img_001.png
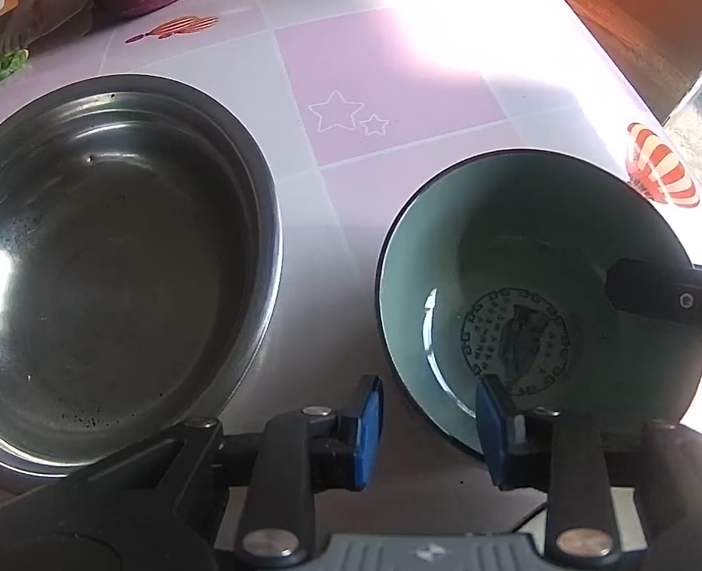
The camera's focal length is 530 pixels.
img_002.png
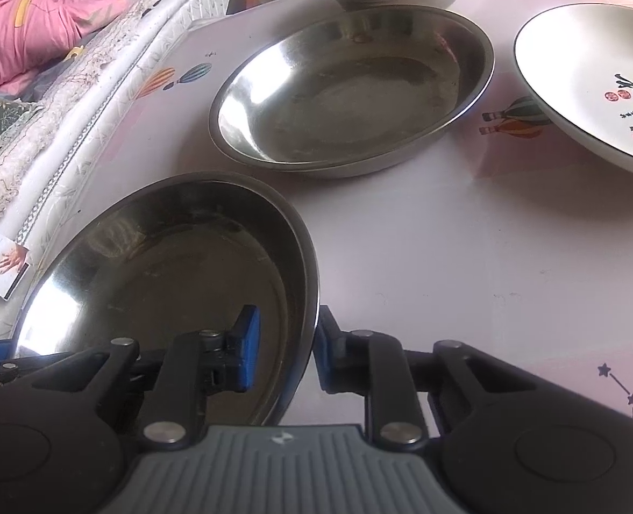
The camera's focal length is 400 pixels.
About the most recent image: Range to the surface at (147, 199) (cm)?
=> 19.5cm
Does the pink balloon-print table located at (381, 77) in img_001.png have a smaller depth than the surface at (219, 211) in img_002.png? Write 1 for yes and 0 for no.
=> 0
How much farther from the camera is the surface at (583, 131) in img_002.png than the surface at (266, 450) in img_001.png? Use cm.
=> 6.4cm
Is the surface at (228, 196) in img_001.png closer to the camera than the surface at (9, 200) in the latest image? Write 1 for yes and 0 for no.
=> 1
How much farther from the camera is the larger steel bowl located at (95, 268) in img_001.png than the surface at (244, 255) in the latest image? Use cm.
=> 2.8cm
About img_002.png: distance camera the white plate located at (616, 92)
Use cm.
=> 18.6cm
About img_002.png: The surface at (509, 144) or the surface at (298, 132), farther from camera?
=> the surface at (298, 132)
